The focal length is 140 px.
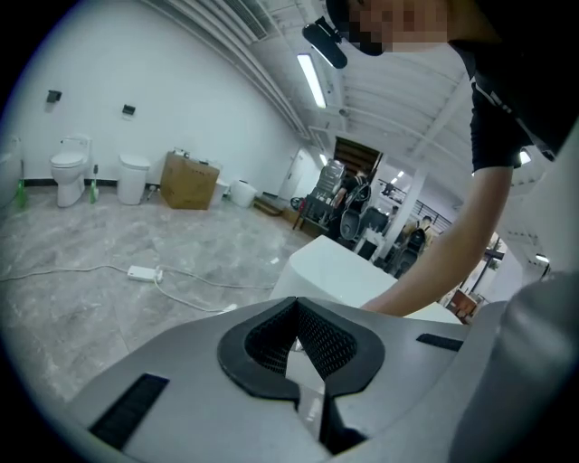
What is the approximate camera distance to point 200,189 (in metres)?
1.651

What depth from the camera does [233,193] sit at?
2.857 metres

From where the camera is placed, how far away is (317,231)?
3.281 m

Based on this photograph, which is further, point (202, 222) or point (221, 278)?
point (202, 222)

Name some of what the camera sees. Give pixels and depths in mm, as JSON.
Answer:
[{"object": "tub", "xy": [345, 271], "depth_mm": 610}]

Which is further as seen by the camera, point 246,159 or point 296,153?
point 296,153

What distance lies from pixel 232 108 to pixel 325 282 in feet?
10.237

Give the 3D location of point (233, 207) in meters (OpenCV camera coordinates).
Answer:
(-1.201, -0.487, 2.656)

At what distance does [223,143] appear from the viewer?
2211 millimetres

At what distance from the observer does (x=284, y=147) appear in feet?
12.371

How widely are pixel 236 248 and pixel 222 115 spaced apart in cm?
239.8

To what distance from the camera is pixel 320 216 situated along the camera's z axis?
328.6 centimetres

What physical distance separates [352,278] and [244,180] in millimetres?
3352

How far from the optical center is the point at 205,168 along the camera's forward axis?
5.109 ft

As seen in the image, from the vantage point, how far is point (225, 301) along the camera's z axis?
2.551 feet

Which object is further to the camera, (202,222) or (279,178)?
(279,178)

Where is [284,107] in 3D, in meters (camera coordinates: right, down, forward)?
(-0.185, -2.826, 2.485)

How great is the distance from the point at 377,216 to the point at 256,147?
10.943 ft
